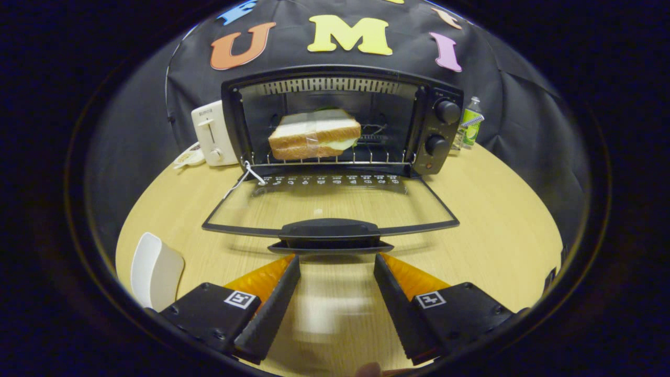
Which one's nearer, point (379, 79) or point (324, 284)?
Point (324, 284) is in front.
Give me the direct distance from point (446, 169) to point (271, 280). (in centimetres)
Around 36.8 centimetres, point to point.
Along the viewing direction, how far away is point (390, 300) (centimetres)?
Around 8.7 centimetres.
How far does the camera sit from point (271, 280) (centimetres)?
About 9.4 centimetres from the camera.
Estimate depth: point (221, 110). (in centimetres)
Approximately 21.2 centimetres.
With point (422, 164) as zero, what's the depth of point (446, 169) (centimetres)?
6.4 centimetres more distance.
